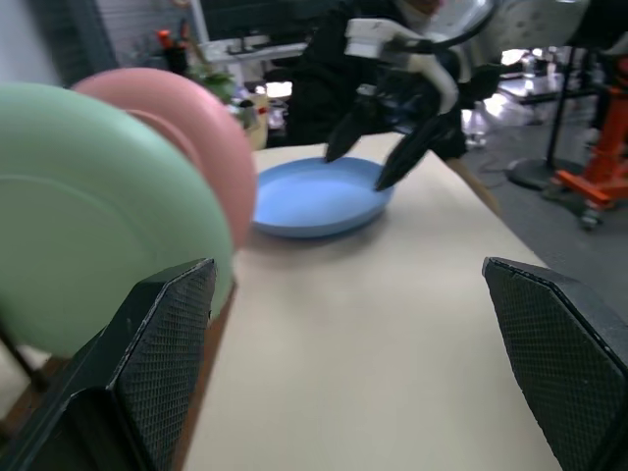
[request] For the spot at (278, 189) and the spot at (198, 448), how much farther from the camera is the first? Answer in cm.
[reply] 29 cm.
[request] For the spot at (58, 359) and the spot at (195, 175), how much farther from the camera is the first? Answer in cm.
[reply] 7 cm.
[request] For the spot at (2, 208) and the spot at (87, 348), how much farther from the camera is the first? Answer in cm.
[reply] 12 cm.
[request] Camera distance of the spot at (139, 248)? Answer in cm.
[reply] 19 cm.
